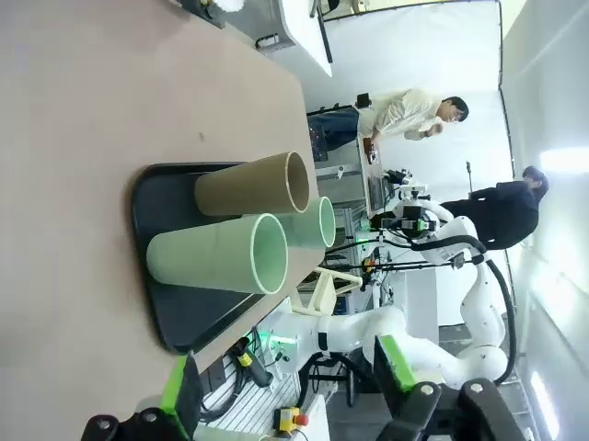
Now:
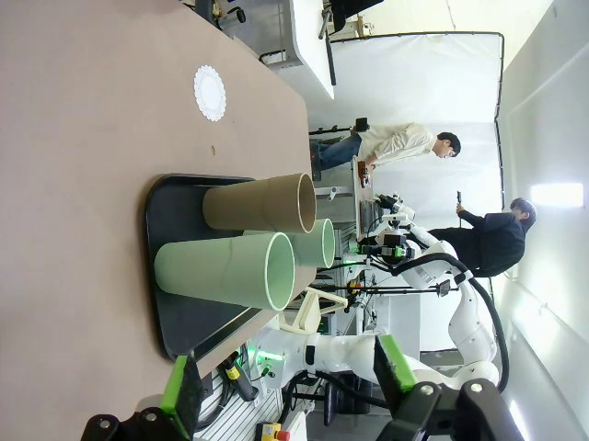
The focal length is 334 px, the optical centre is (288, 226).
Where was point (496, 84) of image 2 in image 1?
[497, 51]
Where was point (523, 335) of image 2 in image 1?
[541, 305]
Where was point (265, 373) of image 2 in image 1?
[279, 358]
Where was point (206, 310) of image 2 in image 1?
[207, 299]
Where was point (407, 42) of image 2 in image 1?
[403, 14]
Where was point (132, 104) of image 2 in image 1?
[110, 99]
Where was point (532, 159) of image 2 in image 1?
[539, 125]
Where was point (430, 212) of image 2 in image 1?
[440, 184]
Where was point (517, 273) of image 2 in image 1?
[532, 242]
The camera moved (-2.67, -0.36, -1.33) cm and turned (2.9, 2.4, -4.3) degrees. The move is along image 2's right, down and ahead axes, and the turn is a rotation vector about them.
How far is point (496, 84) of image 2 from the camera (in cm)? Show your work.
In image 1: (497, 51)
Lens distortion: too large to triangulate
Depth by eye ~ 250.8 cm
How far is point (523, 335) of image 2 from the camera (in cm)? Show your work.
In image 1: (541, 305)
Lens distortion: too large to triangulate
Depth by eye ~ 303.9 cm
